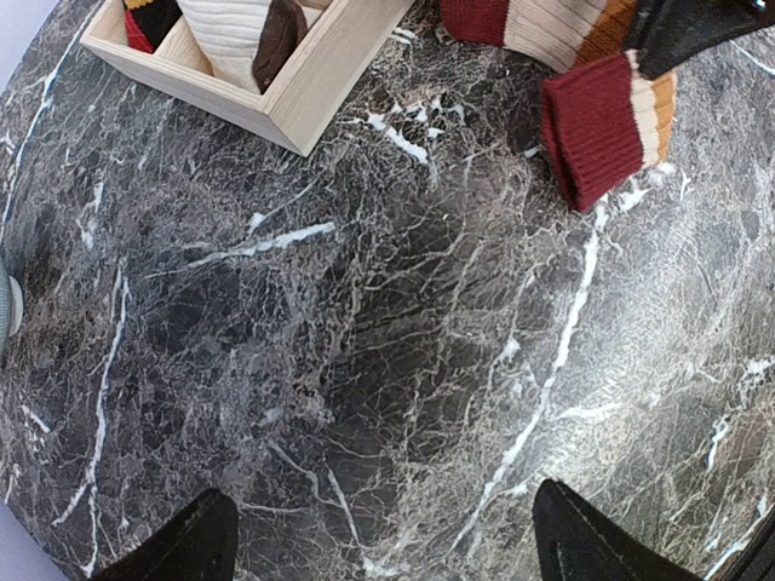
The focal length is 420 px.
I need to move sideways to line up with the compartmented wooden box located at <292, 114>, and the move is 40 mm to the left.
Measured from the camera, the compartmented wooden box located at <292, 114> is 165 mm away.
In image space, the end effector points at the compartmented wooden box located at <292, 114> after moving up.
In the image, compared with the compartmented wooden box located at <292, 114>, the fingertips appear lower.
